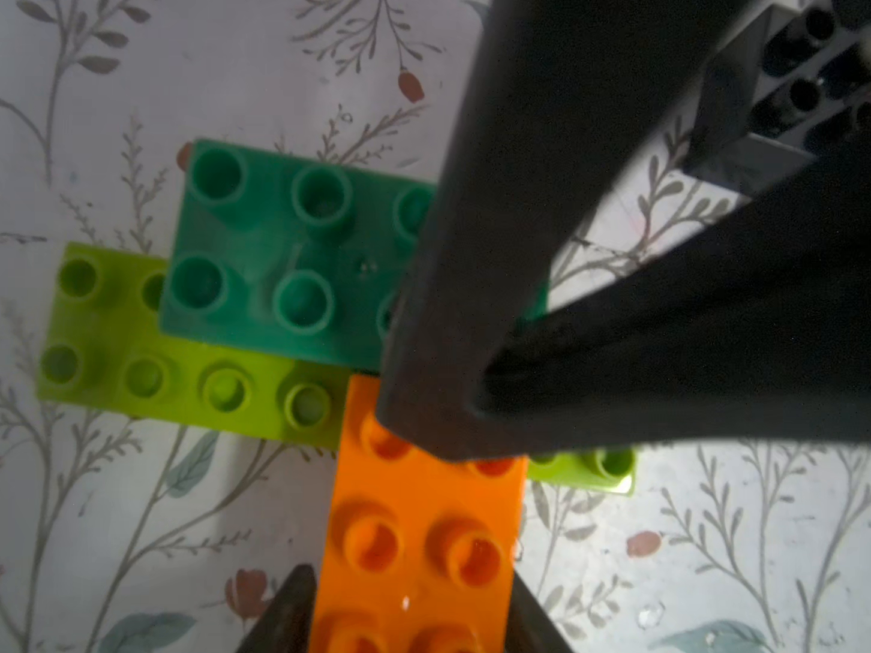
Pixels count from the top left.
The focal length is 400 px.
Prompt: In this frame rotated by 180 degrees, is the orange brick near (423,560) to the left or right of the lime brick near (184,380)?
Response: left

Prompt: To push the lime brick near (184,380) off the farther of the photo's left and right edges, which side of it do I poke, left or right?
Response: left

